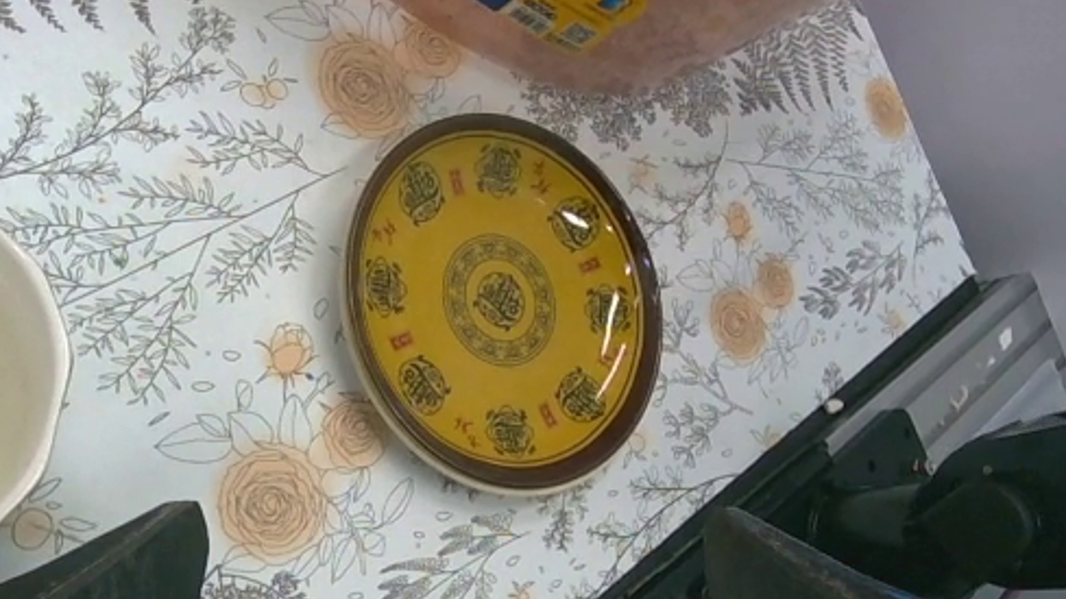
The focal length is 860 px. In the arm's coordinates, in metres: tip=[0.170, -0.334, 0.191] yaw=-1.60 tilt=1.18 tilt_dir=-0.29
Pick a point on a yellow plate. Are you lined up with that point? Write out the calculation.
Yellow plate: at (504, 306)
Spot straight below the gripper: (193, 568)
Error right in the picture ≈ 0.113 m
Error up in the picture ≈ 0.110 m
Picture right, in the arm's axes = (cos(yaw), sin(yaw)) = (cos(-1.60), sin(-1.60)) = (-0.029, -1.000)
Picture up, in the arm's axes = (-sin(yaw), cos(yaw)) = (1.000, -0.029)
Move = error right * picture right + error up * picture up = 0.113 * (-0.029, -1.000) + 0.110 * (1.000, -0.029) = (0.107, -0.116) m
New position = tip + move = (0.170, -0.334) + (0.107, -0.116) = (0.277, -0.450) m
Distance to move = sqrt(0.107^2 + (-0.116)^2) = 0.158 m
Lined up (within 0.02 m)? 0.158 >= 0.02, so no
